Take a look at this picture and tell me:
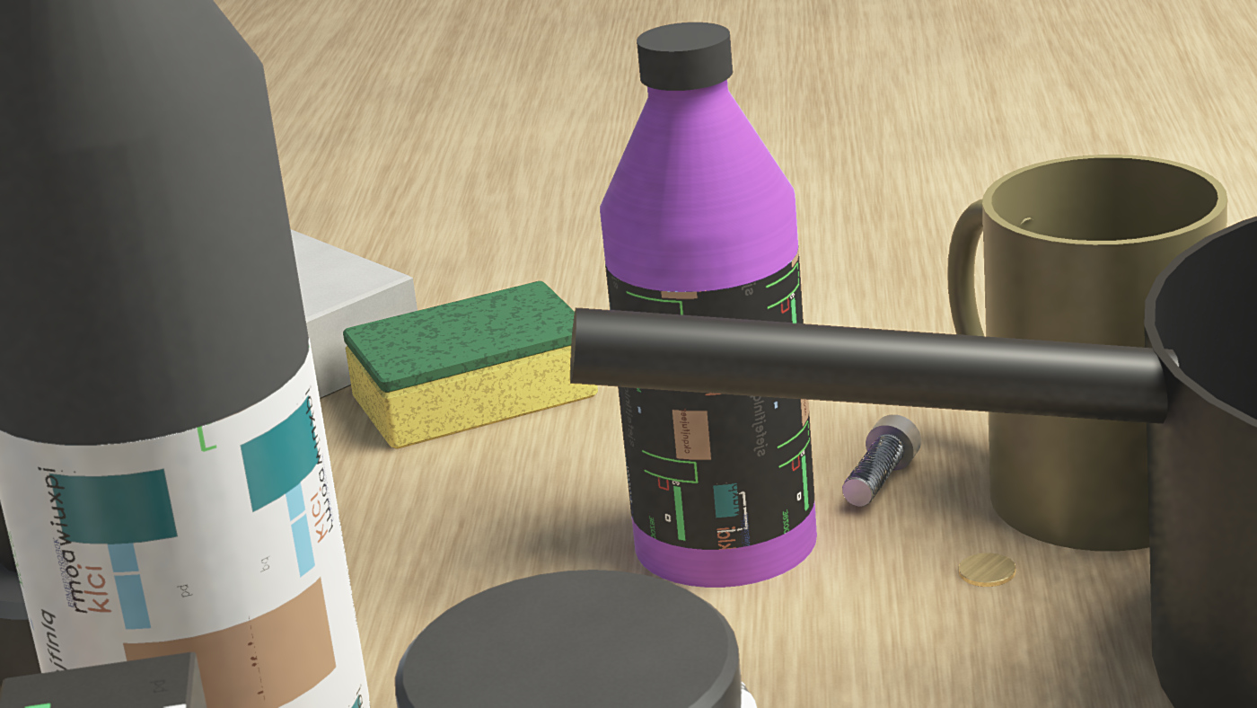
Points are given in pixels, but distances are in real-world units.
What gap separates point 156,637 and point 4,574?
188 millimetres

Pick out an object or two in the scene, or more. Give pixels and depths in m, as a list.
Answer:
- bolt [882,457]: 0.821 m
- coin [987,570]: 0.767 m

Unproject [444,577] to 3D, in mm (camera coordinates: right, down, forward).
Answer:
(-65, 78, 799)

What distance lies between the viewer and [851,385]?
640mm

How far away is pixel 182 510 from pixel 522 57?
0.79 m

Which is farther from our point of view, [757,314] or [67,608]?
[757,314]

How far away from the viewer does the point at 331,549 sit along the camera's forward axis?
62.1 centimetres

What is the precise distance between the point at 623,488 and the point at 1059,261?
0.20 m

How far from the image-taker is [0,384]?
57.1 centimetres

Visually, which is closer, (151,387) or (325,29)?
(151,387)

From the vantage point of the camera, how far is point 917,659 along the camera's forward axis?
72.5 centimetres

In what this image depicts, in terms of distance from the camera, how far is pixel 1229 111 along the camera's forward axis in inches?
45.03

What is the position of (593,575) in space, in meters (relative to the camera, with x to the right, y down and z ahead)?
(-0.008, 0.049, 0.500)

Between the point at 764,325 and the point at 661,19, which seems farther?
the point at 661,19

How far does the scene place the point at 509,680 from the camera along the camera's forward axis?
18.31 inches

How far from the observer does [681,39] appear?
72.3 cm

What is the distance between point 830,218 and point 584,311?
44.3 centimetres

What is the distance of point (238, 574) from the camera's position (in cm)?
59.1
